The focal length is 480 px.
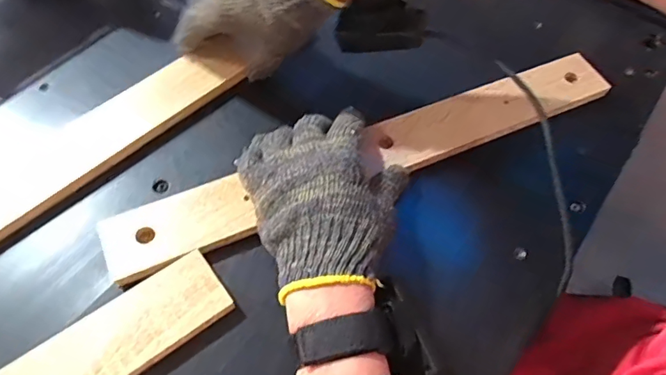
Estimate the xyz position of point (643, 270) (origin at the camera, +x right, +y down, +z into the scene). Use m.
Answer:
(0.502, 0.134, 0.774)

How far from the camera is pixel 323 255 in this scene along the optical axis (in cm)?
30.4

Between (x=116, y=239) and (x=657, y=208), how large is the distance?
75.7 cm

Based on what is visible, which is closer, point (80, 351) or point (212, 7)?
point (80, 351)

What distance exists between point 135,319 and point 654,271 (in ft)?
2.583

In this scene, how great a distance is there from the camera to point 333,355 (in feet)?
0.902

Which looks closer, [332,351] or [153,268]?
[332,351]

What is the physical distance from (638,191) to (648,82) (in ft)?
0.969

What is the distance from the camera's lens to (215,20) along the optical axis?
38.8 centimetres

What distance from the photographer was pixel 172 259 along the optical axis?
353 millimetres

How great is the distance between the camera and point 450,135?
427 millimetres

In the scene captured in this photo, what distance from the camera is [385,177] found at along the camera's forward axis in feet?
1.245

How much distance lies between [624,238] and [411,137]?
54.6 cm

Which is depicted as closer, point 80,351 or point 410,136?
point 80,351

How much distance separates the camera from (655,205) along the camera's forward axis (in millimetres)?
730

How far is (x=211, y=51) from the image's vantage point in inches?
17.03

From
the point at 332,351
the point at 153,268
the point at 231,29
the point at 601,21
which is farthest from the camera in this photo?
the point at 601,21

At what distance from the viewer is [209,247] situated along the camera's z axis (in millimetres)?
360

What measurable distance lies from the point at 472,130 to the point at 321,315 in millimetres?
234

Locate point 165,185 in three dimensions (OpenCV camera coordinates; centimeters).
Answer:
(-13.9, -0.2, 39.6)

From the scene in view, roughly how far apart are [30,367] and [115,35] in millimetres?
316

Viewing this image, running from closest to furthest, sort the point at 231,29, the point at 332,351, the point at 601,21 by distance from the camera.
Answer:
the point at 332,351, the point at 231,29, the point at 601,21

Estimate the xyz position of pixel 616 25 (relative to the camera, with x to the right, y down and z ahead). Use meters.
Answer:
(0.309, -0.176, 0.521)
